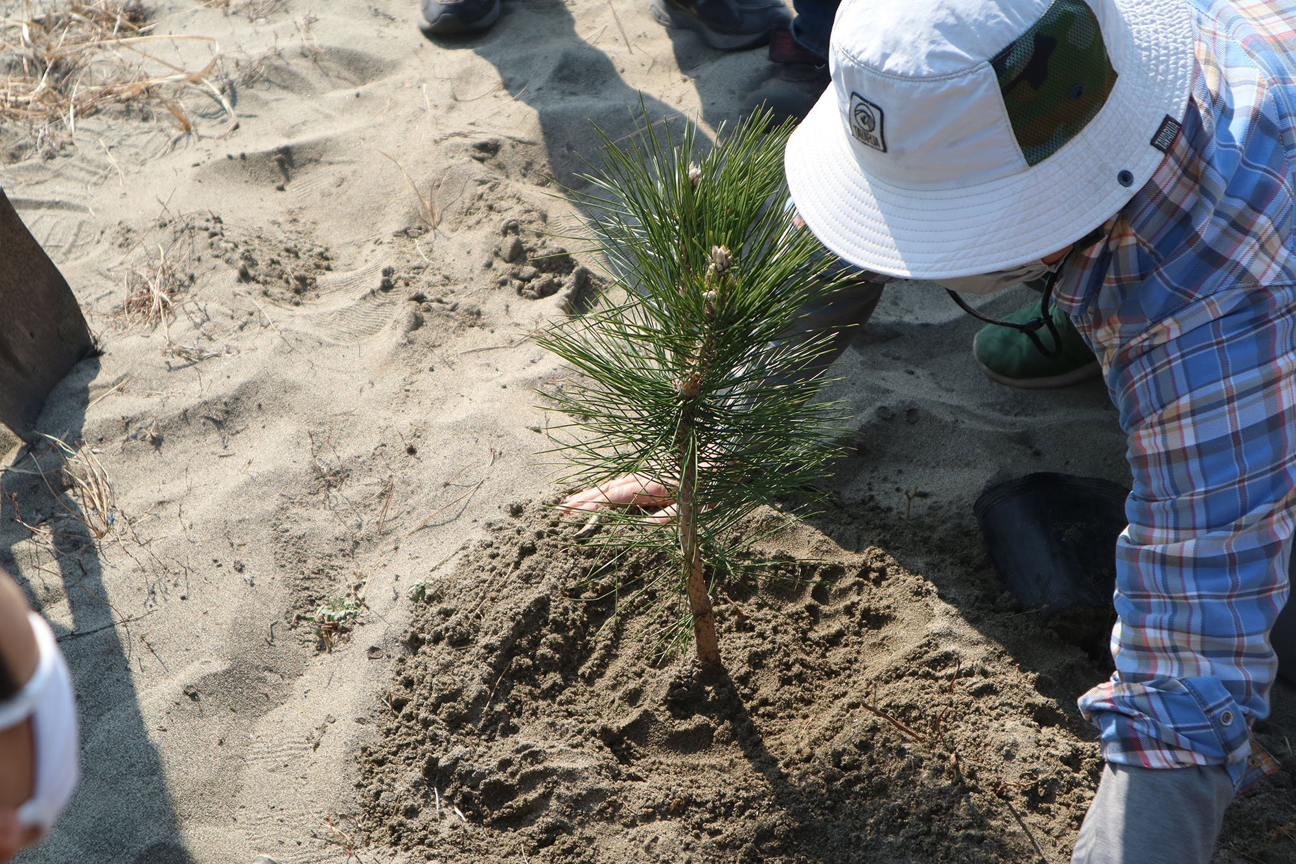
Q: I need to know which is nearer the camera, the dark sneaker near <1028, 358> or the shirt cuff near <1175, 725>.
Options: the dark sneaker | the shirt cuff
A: the shirt cuff
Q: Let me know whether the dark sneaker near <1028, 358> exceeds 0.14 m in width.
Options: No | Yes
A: No
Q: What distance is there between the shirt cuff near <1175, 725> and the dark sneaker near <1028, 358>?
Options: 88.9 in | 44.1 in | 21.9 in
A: 21.9 in
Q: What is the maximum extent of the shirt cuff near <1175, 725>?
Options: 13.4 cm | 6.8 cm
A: 13.4 cm
